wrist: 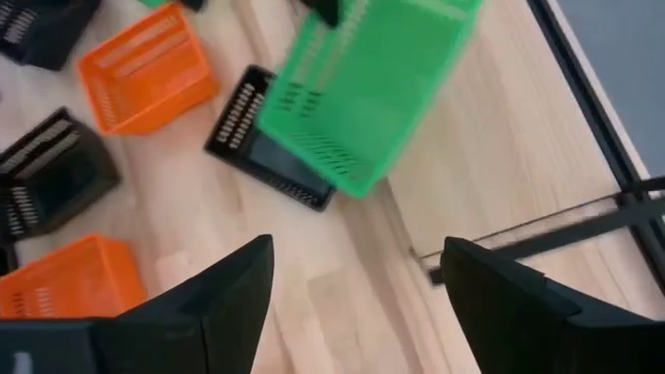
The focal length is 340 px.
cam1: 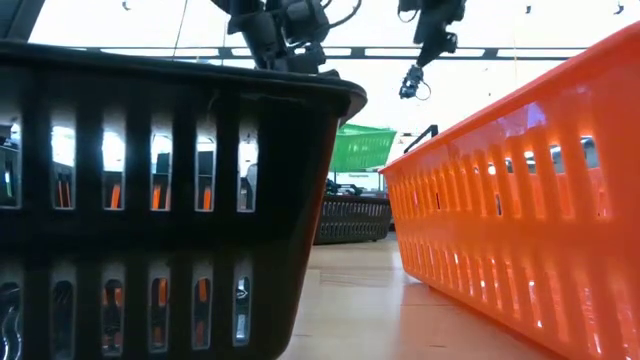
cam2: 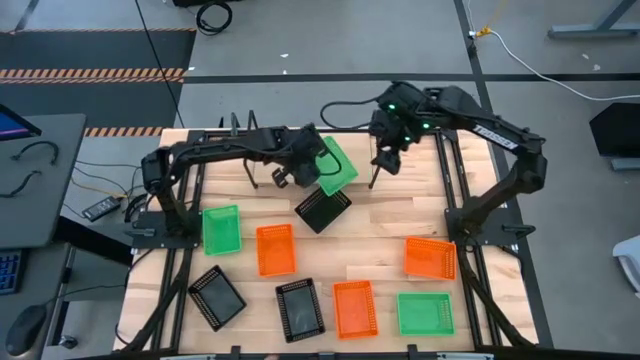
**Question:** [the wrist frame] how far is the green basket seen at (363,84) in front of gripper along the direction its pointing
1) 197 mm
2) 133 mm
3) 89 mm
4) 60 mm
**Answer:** 1

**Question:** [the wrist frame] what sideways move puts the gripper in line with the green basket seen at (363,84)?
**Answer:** right: 18 mm

